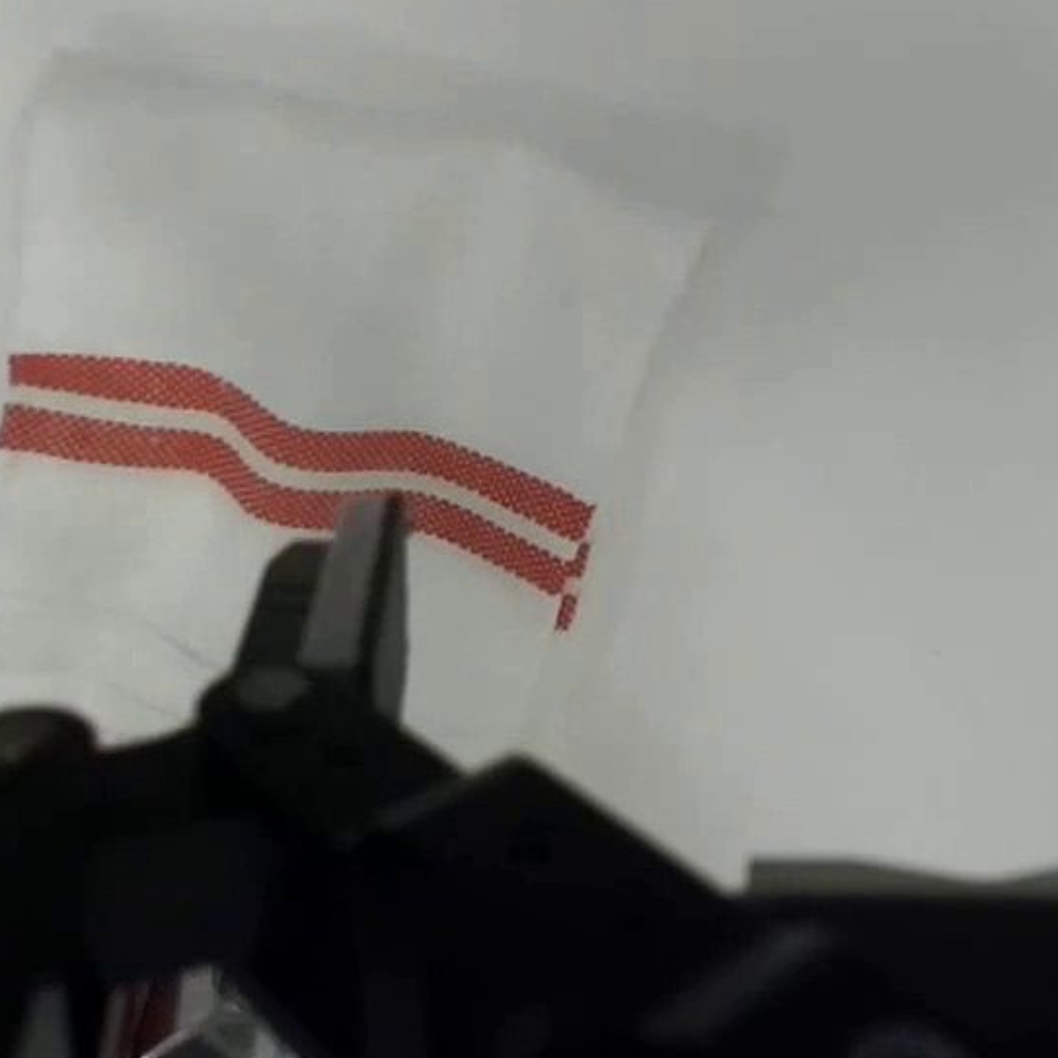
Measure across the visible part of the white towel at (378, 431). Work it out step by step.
Physical span: about 14.2 cm
Opposite edges: (7, 361), (606, 475)
Apparent span = sqrt((606 - 7)^2 + (475 - 361)^2) = 610 px
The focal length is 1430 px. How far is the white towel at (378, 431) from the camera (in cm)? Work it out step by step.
Depth = focal length * physical span / apparent span = 1430 * 14.2 / 610 = 33.3 cm
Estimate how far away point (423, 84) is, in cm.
31.1
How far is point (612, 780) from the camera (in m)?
0.379
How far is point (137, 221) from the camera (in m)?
0.319
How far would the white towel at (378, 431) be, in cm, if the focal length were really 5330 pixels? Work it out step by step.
Depth = focal length * physical span / apparent span = 5330 * 14.2 / 610 = 124.1 cm
